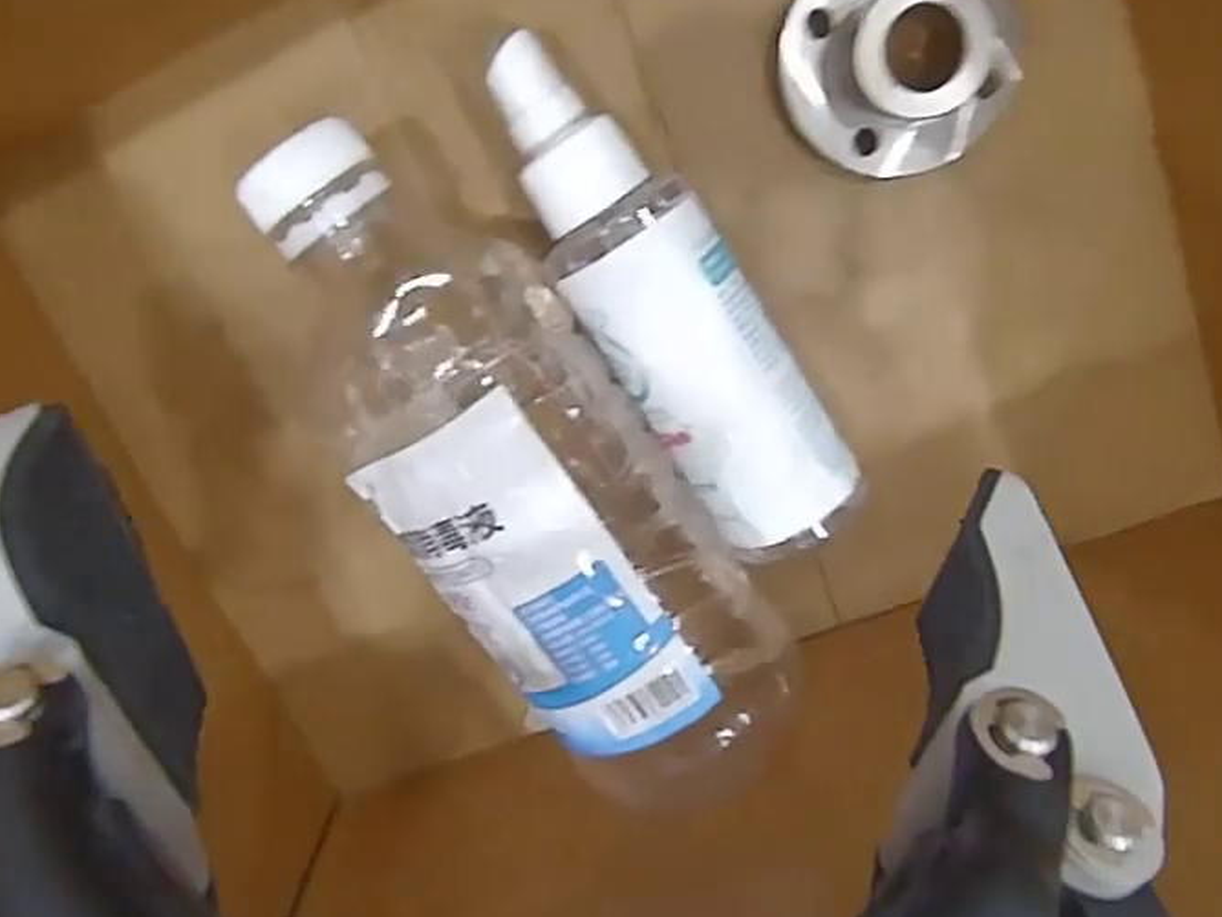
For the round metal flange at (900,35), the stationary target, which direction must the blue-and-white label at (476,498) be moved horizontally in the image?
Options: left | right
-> right
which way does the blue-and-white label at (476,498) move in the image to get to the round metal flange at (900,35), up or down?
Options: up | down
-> up
